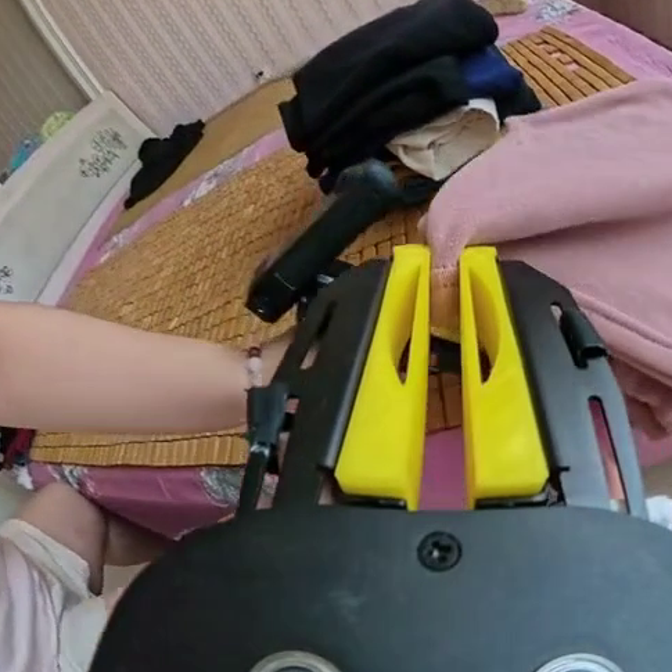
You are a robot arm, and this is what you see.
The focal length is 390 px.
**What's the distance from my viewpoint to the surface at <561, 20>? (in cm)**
roughly 63.5cm

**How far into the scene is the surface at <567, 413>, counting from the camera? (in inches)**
roughly 2.5in

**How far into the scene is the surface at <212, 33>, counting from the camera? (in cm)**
roughly 163.6cm

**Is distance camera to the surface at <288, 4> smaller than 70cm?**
no

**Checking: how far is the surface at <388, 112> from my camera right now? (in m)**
roughly 0.446m

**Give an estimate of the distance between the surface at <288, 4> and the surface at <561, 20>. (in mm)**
roughly 1468mm

